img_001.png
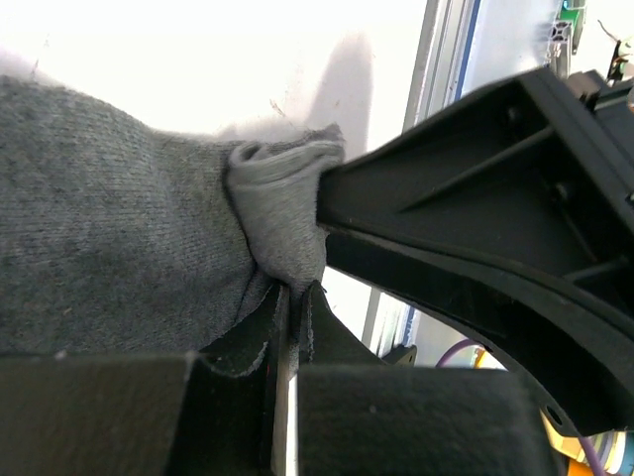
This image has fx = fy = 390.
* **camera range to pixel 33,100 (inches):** 3.0
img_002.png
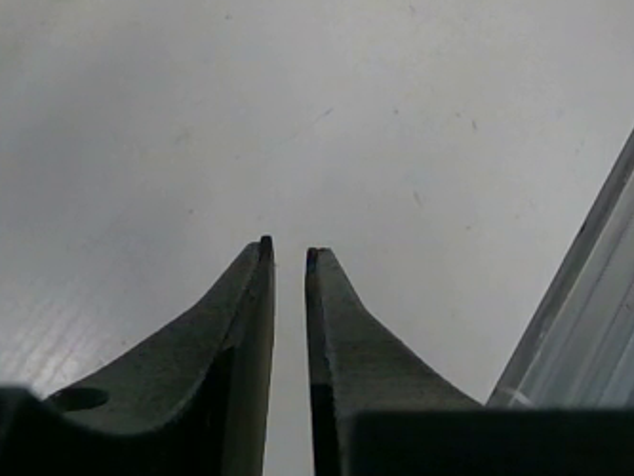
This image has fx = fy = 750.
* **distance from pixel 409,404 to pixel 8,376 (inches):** 10.6
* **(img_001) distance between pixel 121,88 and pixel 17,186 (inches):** 1.3
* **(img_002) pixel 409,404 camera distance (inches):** 3.1
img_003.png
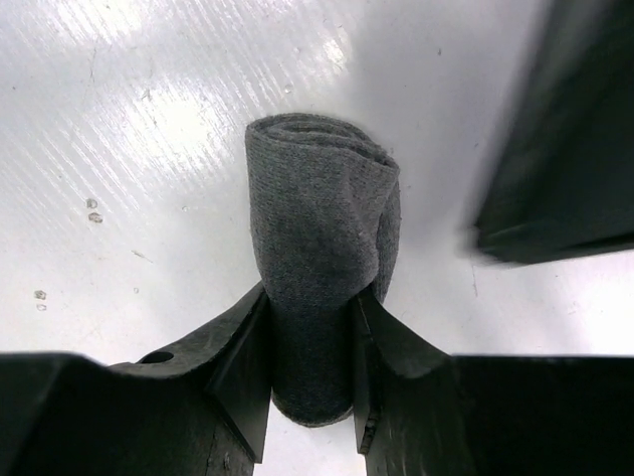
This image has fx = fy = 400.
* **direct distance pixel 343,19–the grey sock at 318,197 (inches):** 2.4
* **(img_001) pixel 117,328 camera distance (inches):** 4.0
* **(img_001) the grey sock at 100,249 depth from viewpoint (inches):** 3.7
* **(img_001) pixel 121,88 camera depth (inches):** 3.7
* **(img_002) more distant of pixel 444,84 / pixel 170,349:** pixel 444,84
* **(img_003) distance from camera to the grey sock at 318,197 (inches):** 4.4
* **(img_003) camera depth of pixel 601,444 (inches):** 1.2
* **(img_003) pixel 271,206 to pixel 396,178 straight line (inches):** 1.9
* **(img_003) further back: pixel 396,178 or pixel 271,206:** pixel 396,178
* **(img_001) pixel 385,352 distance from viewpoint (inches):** 11.8
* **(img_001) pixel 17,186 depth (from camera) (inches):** 3.0
